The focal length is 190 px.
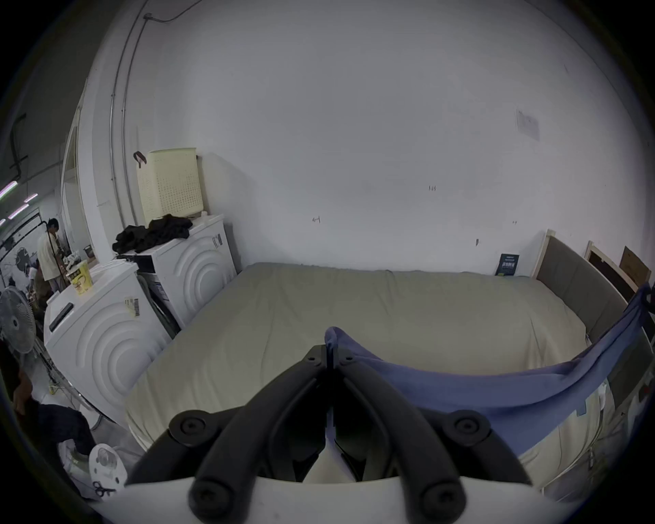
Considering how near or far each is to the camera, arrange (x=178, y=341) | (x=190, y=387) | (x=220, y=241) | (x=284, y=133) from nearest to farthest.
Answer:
(x=190, y=387) → (x=178, y=341) → (x=284, y=133) → (x=220, y=241)

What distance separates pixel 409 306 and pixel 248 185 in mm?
1148

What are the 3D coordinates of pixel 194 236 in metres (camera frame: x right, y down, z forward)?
(-0.723, -0.140, 0.889)

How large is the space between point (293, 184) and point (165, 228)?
0.748m

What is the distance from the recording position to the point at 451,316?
69.5 centimetres

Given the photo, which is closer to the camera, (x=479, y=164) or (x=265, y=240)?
(x=479, y=164)

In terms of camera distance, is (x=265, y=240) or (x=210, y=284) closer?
(x=210, y=284)

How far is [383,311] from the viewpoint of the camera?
77.6cm

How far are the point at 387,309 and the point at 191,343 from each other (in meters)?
0.836

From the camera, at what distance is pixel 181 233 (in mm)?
794

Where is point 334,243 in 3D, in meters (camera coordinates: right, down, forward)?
(0.042, -0.117, 1.169)

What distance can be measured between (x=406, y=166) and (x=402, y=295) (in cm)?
65.8

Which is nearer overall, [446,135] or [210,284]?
[446,135]

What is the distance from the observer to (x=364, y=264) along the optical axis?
1.188 meters

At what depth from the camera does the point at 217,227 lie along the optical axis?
1.068m

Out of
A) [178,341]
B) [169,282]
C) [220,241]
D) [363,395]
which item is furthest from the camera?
[220,241]

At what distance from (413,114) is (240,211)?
47.36 inches

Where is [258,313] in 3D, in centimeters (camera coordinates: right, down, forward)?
(-30.6, 22.0, 79.9)

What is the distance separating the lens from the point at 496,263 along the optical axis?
0.965 m

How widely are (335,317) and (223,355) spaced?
0.459m

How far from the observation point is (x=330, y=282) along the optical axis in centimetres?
100.0

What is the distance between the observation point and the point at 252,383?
1.638 feet

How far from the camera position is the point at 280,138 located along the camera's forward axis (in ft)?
3.077
